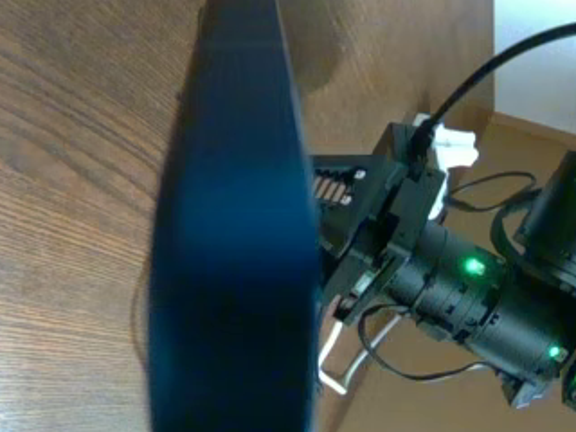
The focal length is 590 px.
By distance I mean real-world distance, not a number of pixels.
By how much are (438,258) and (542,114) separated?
755 mm

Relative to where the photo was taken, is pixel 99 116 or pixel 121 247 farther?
pixel 121 247

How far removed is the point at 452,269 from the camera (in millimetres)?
331

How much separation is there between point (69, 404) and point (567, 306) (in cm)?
27.6

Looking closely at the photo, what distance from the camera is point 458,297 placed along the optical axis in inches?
12.96

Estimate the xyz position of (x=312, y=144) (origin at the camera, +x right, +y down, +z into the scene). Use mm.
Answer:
(17, -53, 444)

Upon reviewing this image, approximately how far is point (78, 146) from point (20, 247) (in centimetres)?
4.9

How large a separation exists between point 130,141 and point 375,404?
0.810 metres

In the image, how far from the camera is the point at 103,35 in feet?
0.765

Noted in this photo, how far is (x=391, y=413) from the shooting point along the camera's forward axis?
0.955m

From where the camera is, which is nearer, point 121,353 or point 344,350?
point 121,353

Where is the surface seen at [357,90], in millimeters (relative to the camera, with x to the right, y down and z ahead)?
(55, -100, 480)

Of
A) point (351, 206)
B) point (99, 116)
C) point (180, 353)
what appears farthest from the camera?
point (351, 206)

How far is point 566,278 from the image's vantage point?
323 mm

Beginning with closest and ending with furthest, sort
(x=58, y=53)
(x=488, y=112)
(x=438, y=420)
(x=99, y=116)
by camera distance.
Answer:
1. (x=58, y=53)
2. (x=99, y=116)
3. (x=438, y=420)
4. (x=488, y=112)

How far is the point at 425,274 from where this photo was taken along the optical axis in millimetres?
330

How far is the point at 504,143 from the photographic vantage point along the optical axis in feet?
3.398

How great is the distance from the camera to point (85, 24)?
0.733 ft

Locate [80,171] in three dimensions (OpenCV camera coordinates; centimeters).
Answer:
(-9.1, -1.9, 24.9)

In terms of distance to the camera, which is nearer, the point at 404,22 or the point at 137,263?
the point at 137,263

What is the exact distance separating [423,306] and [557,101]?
0.713m

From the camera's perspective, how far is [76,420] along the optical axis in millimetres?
316

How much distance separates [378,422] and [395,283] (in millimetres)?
700
